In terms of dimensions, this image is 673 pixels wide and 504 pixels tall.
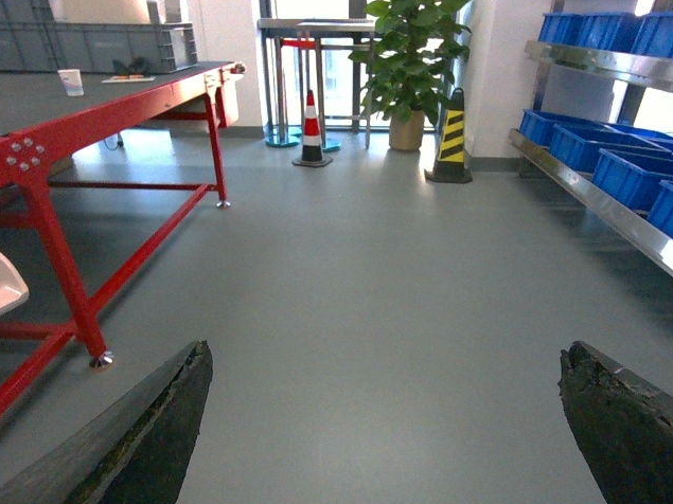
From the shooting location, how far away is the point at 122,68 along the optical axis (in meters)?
2.043

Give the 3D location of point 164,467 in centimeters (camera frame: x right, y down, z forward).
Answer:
(-3.2, 4.1, 7.9)

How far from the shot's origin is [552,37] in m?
2.388

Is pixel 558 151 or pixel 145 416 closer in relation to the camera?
pixel 145 416

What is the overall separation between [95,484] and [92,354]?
1574 millimetres

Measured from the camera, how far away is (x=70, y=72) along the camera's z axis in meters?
1.559

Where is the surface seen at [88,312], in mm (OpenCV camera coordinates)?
(-784, 193, 1345)

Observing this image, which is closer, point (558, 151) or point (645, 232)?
point (645, 232)

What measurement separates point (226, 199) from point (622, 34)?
7.031 feet

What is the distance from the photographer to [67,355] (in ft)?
4.873

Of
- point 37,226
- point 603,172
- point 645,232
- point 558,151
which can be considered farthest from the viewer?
point 558,151

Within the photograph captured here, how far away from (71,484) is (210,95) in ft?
8.152

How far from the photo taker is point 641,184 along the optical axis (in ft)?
5.497

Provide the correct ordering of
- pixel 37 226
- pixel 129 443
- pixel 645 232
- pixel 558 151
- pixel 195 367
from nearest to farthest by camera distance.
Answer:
pixel 129 443 < pixel 195 367 < pixel 37 226 < pixel 645 232 < pixel 558 151

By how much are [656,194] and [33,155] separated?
7.040 feet

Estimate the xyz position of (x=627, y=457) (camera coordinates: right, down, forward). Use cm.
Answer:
(5.2, 3.7, 7.4)

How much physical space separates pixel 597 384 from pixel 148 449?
8.5cm

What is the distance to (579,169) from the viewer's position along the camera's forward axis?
2.122 m

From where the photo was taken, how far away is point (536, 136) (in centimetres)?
253.3

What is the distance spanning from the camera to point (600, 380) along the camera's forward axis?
8.2 centimetres

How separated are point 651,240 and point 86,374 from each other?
2.051 metres

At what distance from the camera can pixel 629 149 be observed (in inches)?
81.09
